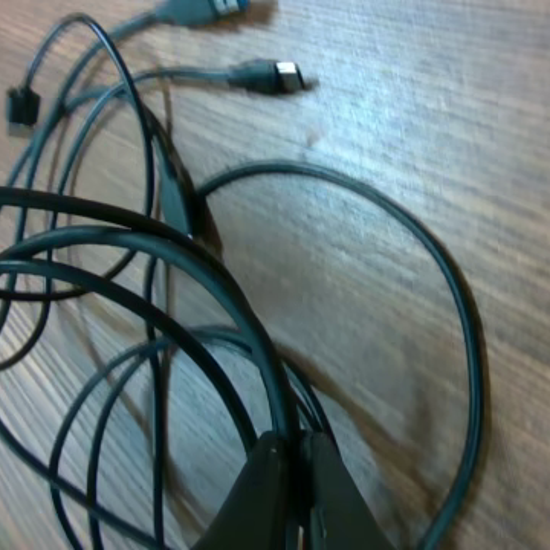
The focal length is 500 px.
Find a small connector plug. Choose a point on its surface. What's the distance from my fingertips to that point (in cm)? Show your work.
Where the fingertips would meet: at (296, 455), depth ~ 9.5 cm
Small connector plug: at (22, 98), depth ~ 25.2 cm
Forward = object depth - fingertip depth = 25.2 - 9.5 = 15.7 cm
Right of the fingertips ~ -14.1 cm
Down from the fingertips ~ -12.5 cm
Total distance = sqrt(forward**2 + right**2 + down**2) = sqrt(15.7**2 + (-14.1)**2 + (-12.5)**2) = 24.5 cm
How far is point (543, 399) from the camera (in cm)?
11.5
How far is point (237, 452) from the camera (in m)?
0.167
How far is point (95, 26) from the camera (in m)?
0.222
